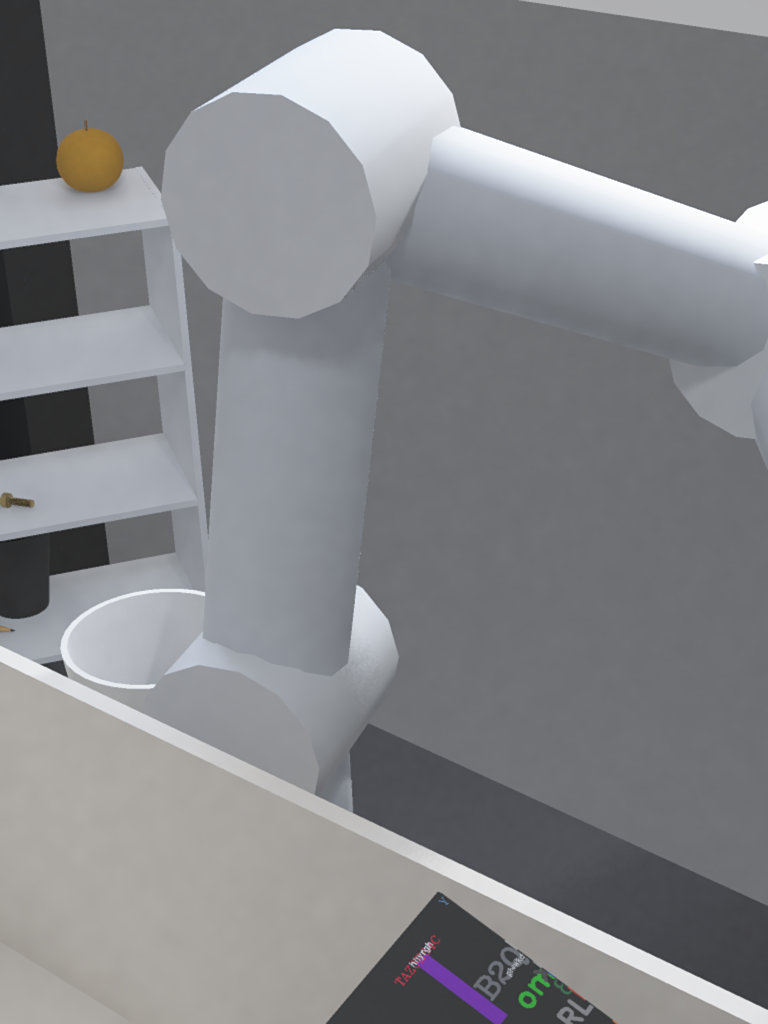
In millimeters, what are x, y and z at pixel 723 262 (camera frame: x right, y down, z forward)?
(138, -101, 761)

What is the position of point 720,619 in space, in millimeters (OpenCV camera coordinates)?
(450, 144, 2505)

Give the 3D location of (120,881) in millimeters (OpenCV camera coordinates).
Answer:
(-110, 154, 778)

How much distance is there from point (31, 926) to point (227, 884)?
158mm

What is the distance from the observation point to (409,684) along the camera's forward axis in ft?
7.860

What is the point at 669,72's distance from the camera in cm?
492.7

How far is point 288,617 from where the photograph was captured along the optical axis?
2.457 ft

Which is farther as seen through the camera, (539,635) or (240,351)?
(539,635)

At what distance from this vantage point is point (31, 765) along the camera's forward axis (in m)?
0.788

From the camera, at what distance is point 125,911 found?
2.576ft

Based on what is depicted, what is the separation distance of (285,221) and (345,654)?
210mm

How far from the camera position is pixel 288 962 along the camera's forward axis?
0.721m

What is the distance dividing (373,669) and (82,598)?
1254 mm

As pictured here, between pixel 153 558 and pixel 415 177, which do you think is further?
pixel 153 558

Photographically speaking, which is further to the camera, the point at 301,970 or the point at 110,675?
the point at 110,675

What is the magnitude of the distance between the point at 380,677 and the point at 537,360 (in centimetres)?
251.9

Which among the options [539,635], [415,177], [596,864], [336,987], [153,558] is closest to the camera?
[415,177]

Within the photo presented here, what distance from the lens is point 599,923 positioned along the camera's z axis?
2.850 ft

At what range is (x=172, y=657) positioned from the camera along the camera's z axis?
0.943 m

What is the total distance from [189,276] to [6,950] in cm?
295.1

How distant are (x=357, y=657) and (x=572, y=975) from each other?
0.213 metres

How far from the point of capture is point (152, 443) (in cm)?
200.9

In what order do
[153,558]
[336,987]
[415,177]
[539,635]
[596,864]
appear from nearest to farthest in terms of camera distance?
1. [415,177]
2. [336,987]
3. [596,864]
4. [153,558]
5. [539,635]
